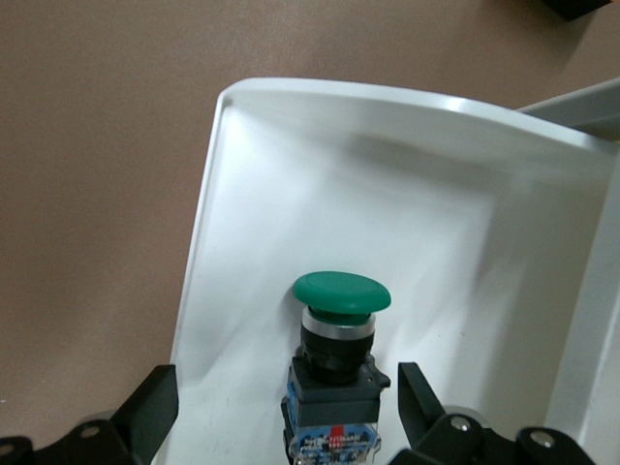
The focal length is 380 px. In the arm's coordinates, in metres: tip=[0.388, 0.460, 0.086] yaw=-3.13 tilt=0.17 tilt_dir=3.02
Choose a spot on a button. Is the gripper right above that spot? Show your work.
Button: at (338, 360)
Going straight down, the gripper lands at: (287, 370)
Offset right in the picture ~ 0.016 m
Offset up in the picture ~ 0.016 m
Picture right, in the arm's axes = (cos(yaw), sin(yaw)) = (cos(-3.13), sin(-3.13)) = (-1.000, -0.012)
Picture up, in the arm's axes = (-sin(yaw), cos(yaw)) = (0.012, -1.000)
Move = offset right * picture right + offset up * picture up = 0.016 * (-1.000, -0.012) + 0.016 * (0.012, -1.000) = (-0.016, -0.016) m
Goal = tip + move = (0.388, 0.460) + (-0.016, -0.016) = (0.372, 0.444) m
Distance to move = sqrt((-0.016)**2 + (-0.016)**2) = 0.023 m
Lined up (within 0.02 m)? 0.023 >= 0.02, so no
